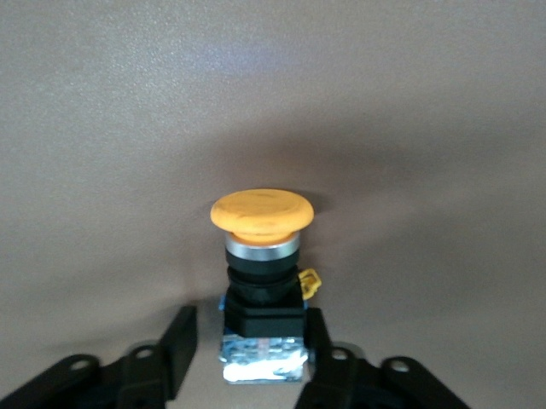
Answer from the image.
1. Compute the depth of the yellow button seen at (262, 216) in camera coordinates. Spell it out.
one hundred fourteen millimetres
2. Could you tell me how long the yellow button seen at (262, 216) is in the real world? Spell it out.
thirty-seven millimetres
